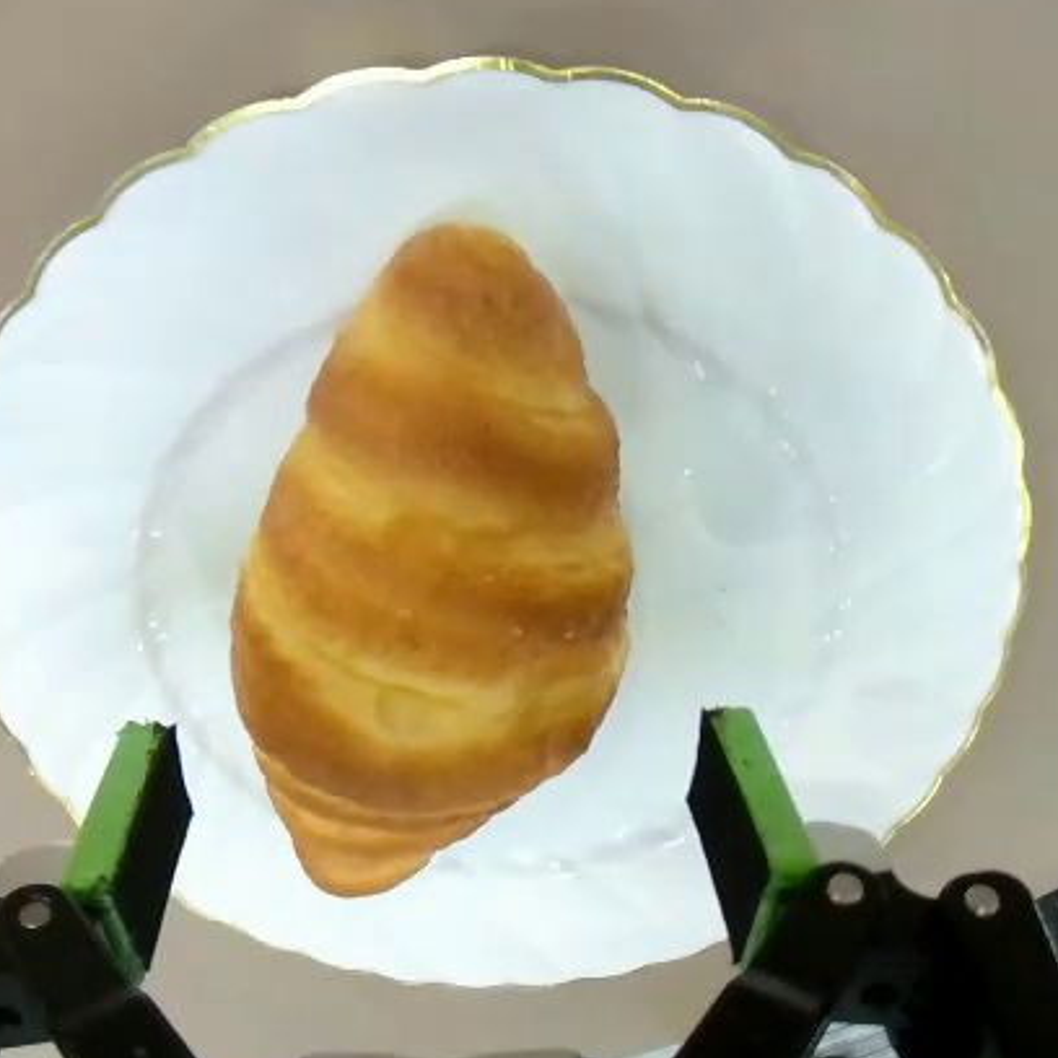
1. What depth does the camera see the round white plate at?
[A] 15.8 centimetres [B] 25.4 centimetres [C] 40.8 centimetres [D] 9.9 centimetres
[A] 15.8 centimetres
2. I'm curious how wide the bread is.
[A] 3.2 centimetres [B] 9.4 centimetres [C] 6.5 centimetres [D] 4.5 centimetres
[C] 6.5 centimetres
